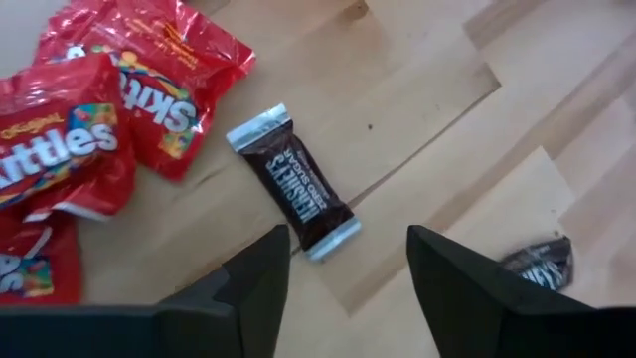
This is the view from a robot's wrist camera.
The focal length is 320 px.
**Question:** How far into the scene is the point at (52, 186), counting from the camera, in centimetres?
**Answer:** Roughly 11.9 cm.

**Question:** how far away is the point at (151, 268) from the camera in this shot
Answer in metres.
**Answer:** Roughly 0.147 m.

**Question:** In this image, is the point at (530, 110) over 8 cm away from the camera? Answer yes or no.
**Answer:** Yes.

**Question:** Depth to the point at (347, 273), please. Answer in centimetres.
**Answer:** Roughly 16.6 cm.

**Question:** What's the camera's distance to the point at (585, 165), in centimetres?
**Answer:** Roughly 20.2 cm.

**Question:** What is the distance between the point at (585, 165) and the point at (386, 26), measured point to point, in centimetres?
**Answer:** Roughly 15.5 cm.

